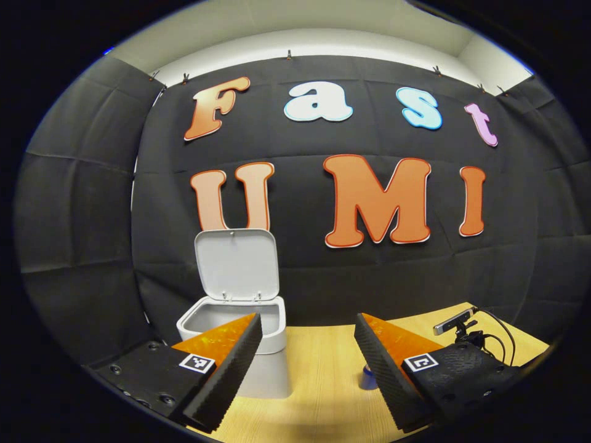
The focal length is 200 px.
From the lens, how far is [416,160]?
1.829 feet

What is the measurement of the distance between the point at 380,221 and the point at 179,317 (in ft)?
3.12

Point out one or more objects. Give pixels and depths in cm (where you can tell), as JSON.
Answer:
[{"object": "garbage bin", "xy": [271, 373], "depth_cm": 29.4}, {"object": "wooden desktop", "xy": [319, 394]}]

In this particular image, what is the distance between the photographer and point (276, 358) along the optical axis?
0.30 metres

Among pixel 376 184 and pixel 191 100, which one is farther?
pixel 191 100

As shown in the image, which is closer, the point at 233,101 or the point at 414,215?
the point at 414,215

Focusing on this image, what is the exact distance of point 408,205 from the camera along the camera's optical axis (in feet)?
1.88

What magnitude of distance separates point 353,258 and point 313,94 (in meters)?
0.72

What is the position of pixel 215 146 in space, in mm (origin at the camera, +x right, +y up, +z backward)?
(-310, 327, -668)

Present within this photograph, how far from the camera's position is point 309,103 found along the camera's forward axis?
2.018 ft

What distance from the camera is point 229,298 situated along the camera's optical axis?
487 millimetres

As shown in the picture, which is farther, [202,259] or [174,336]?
[174,336]

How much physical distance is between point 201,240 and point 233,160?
36.5cm

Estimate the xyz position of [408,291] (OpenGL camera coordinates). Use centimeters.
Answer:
(44.4, -31.7, -64.1)

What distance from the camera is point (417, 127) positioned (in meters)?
0.56

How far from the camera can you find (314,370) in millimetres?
459

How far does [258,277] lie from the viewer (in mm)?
487

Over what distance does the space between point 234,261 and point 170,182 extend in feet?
1.67
